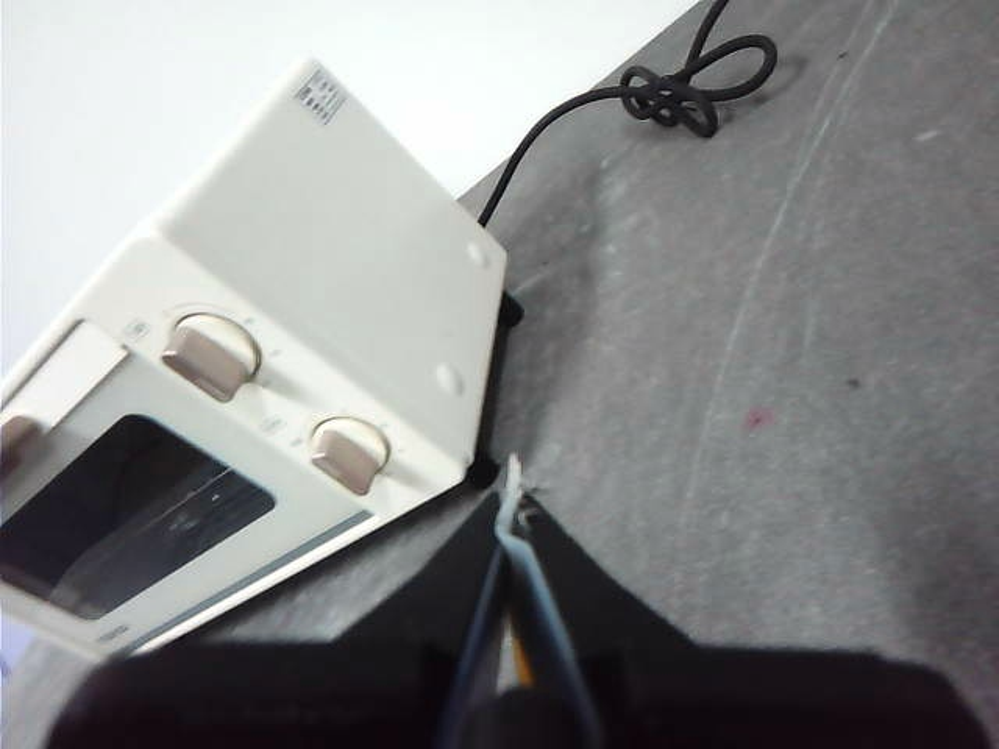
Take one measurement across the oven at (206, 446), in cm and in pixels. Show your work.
Real size ≈ 40.0 cm
Edge pixels: (30, 621), (455, 201)
Size in the image = sqrt((455 - 30)^2 + (621 - 201)^2) = 598 px
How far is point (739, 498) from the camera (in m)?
0.256
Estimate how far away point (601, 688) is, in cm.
6.4
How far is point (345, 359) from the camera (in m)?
0.309
